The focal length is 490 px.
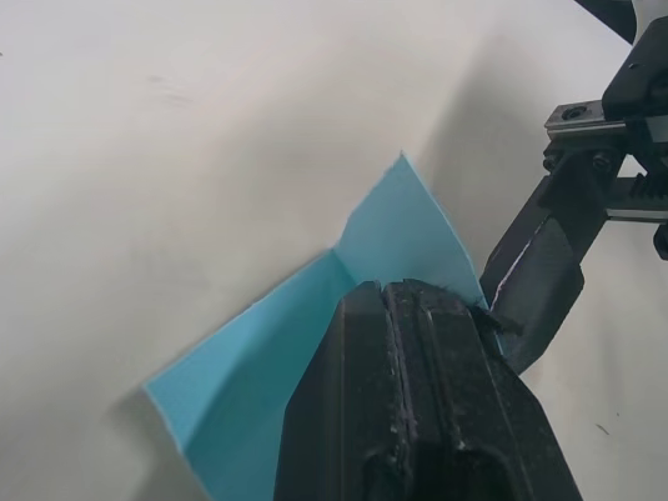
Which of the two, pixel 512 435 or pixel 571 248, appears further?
pixel 571 248

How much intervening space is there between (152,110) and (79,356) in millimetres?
67

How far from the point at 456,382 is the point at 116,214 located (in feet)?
0.266

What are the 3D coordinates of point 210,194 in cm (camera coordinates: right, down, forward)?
(-3.0, -1.4, 12.0)

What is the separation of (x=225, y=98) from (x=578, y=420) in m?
0.133

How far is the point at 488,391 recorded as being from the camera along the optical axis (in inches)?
2.38

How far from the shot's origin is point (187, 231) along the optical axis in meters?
0.111

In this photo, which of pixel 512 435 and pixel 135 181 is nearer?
pixel 512 435

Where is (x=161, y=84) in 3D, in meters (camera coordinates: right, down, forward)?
(-0.046, -0.044, 0.133)

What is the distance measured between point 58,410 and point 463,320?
0.069 metres

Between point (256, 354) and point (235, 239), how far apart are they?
30 mm

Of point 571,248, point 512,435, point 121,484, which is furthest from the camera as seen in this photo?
point 571,248

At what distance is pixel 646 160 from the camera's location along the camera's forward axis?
11.1cm

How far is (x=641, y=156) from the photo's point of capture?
111mm

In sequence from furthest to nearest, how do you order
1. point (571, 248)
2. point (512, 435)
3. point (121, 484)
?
point (571, 248), point (121, 484), point (512, 435)

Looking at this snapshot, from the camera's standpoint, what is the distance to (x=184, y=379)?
0.090 metres

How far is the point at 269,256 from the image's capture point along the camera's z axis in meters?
0.115

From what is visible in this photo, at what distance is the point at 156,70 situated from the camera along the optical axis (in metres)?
0.135

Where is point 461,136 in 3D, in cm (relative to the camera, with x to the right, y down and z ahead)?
(4.9, -4.4, 18.8)

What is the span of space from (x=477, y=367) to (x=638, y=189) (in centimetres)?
8.2

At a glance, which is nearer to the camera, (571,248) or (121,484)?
(121,484)

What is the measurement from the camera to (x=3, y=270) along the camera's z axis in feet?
0.302

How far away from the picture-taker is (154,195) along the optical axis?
0.372 ft
